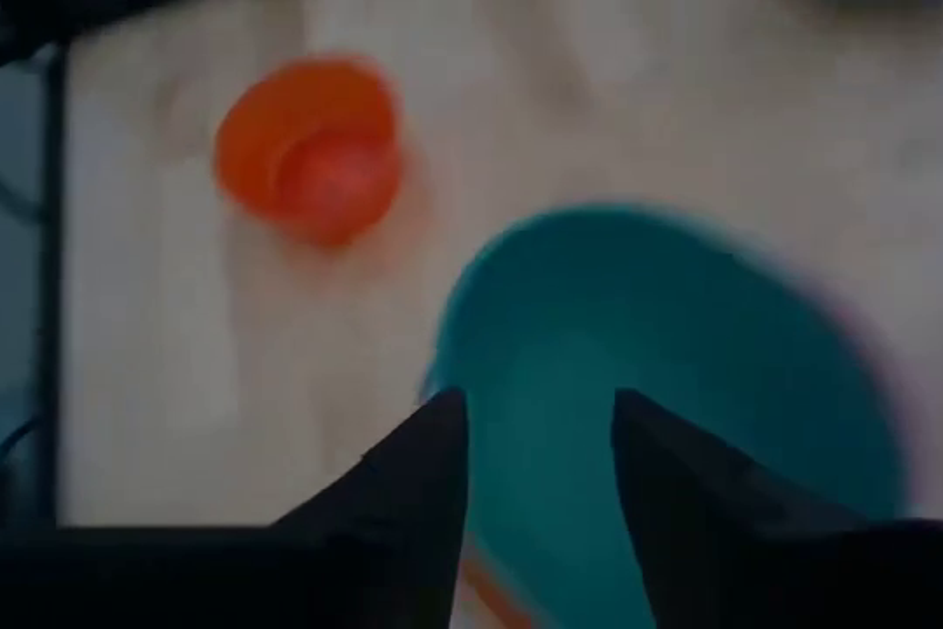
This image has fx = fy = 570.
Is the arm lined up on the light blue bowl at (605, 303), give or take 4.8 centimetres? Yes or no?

yes

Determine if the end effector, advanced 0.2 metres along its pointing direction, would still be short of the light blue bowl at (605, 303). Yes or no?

no

